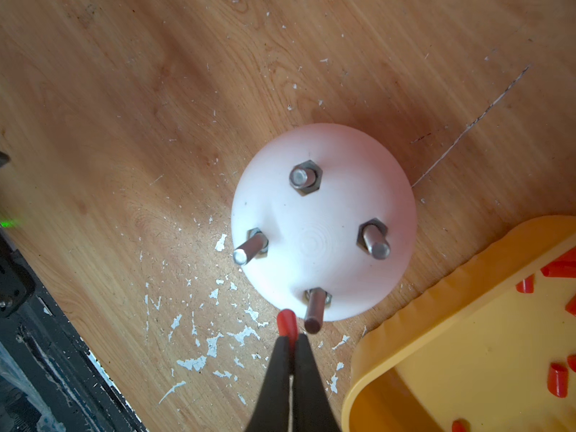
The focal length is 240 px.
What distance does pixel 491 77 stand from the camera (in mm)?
186

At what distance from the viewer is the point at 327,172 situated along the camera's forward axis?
121 mm

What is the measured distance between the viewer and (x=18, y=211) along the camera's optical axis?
31.0cm

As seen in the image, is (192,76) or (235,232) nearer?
(235,232)

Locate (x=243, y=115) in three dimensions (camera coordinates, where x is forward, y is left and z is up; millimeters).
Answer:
(232, 43, 90)

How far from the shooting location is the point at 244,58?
224mm

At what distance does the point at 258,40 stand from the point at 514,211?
0.260m

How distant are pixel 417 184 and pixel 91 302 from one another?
386 millimetres

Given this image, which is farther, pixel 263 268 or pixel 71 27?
pixel 71 27

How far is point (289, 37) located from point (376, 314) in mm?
251

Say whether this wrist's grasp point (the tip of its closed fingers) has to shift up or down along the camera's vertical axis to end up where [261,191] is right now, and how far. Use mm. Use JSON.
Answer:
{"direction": "up", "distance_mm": 61}

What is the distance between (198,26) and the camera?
229 millimetres

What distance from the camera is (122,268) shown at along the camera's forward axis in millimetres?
287

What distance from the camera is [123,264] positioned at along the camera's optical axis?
0.286 meters

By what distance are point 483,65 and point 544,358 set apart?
0.766 feet

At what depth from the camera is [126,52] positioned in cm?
24.9

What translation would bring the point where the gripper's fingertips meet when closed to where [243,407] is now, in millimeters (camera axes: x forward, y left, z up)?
(181, 51, -152)

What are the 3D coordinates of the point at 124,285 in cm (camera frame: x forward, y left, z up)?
(28.9, 19.1, -7.5)

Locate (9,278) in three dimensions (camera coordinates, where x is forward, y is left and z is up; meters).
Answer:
(0.317, 0.355, -0.074)

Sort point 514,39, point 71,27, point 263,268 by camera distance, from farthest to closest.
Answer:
point 71,27
point 514,39
point 263,268

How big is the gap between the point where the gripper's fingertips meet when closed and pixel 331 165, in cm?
8.0

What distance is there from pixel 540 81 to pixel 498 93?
29mm

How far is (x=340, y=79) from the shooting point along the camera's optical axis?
8.24 inches

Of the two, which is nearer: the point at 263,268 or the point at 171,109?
the point at 263,268

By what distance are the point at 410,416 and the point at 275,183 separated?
0.248 m

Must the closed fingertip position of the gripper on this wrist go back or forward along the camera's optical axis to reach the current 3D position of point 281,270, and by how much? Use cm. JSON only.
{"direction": "forward", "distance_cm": 3.1}

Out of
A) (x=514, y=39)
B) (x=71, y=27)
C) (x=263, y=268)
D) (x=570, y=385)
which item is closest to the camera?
(x=263, y=268)
